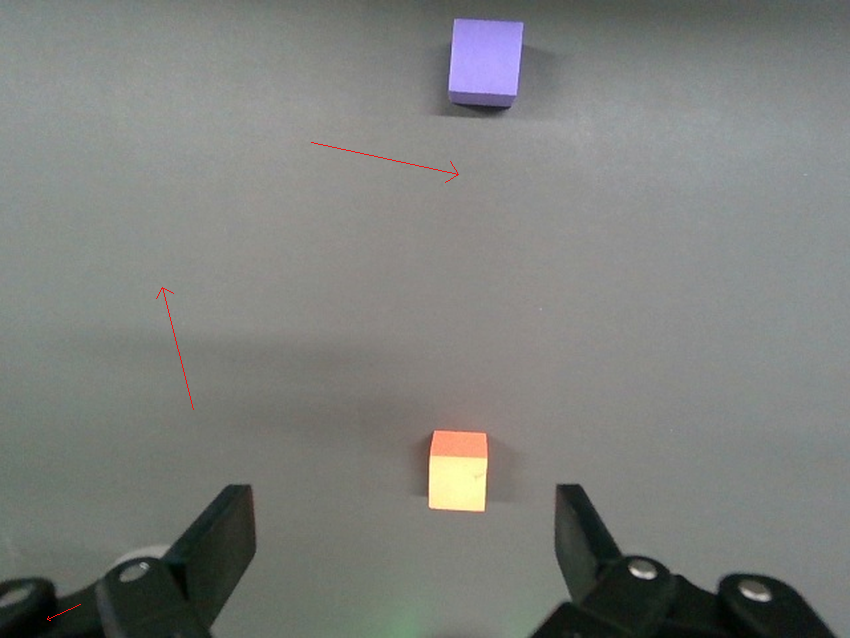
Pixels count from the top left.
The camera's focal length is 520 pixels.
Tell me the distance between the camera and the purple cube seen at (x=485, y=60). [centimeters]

About 45.4 cm

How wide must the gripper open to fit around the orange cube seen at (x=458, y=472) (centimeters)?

About 6.2 cm

